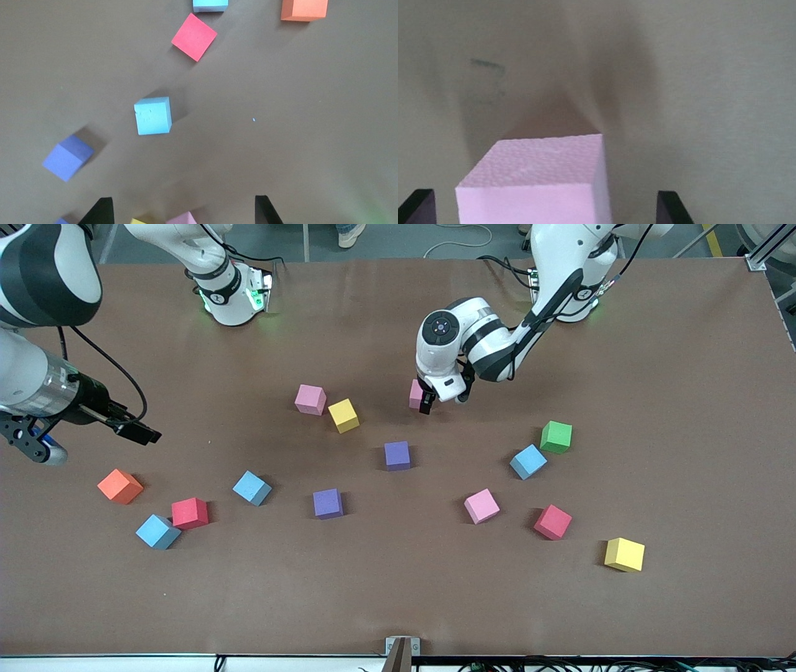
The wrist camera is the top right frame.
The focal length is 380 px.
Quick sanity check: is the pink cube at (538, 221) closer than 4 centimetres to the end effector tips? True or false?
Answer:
true
